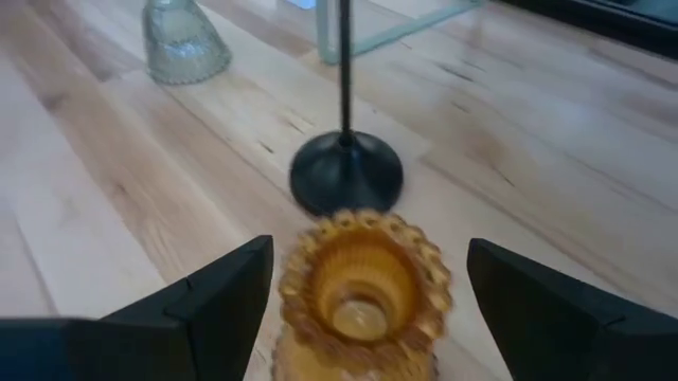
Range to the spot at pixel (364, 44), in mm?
~302mm

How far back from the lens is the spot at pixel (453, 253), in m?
~0.177m

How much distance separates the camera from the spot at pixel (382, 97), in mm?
~257mm

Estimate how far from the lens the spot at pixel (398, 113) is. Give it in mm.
~245mm

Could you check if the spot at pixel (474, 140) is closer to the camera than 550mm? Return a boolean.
True

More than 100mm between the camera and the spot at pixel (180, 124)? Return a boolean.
True

